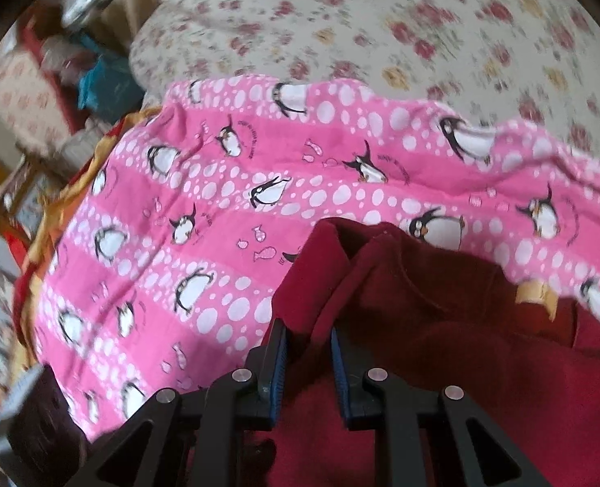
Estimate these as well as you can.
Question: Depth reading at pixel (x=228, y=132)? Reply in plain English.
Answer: Looks like 0.309 m.

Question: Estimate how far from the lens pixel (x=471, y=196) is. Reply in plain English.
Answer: It's about 0.192 m away.

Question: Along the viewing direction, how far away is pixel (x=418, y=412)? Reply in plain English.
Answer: 0.057 m.

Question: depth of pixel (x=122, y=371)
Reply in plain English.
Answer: Pixel (x=122, y=371) sits about 0.204 m away.

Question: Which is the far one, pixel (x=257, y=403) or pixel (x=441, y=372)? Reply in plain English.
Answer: Pixel (x=441, y=372) is further away.

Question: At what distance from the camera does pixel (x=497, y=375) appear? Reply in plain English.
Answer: Somewhere near 0.091 m.

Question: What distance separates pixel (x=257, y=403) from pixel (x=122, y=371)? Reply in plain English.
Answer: Around 0.250 m, point to point.

